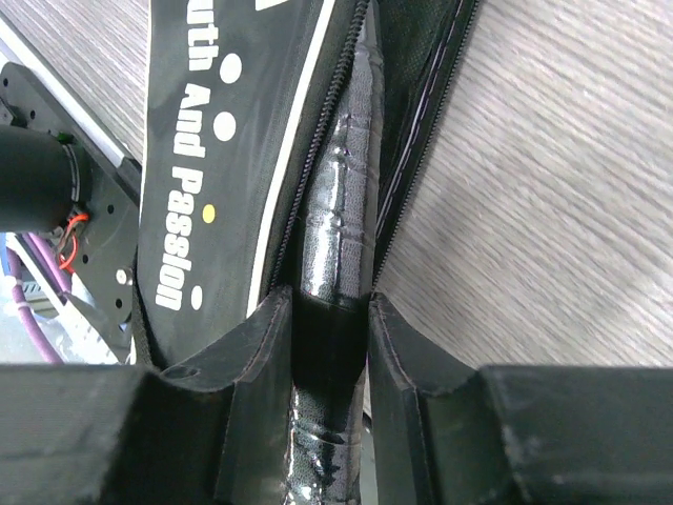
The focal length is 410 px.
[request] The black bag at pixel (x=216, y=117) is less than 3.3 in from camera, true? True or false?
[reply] False
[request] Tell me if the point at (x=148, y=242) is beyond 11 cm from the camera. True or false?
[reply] True
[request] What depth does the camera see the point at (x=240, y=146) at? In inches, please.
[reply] Around 5.8 in.
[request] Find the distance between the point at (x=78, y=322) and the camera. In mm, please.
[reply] About 272 mm.
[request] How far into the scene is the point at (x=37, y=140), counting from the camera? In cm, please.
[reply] Depth: 23.3 cm.
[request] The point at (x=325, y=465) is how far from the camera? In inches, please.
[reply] 5.1 in or so.
